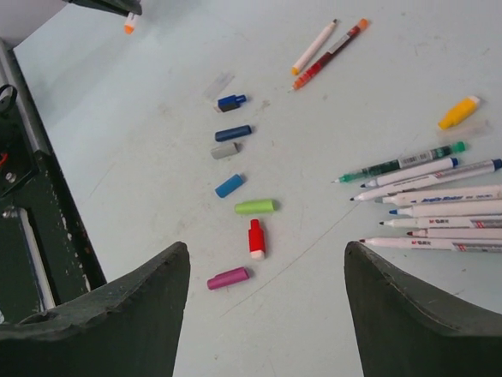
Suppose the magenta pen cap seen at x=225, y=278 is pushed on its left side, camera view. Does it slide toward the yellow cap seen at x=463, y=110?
Yes.
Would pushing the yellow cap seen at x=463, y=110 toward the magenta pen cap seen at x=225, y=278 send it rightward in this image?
No.
